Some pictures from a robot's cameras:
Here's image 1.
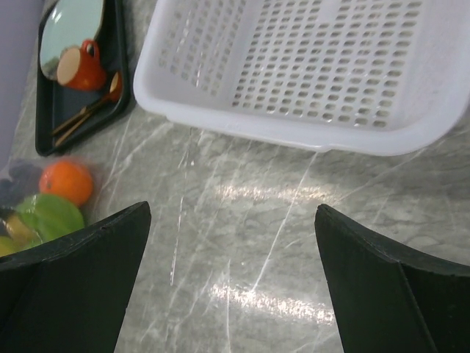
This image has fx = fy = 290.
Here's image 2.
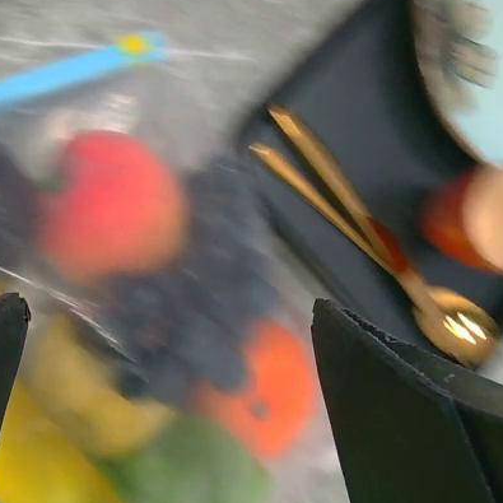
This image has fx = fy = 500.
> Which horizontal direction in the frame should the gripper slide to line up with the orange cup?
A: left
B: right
B
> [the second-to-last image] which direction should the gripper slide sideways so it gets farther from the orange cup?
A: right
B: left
A
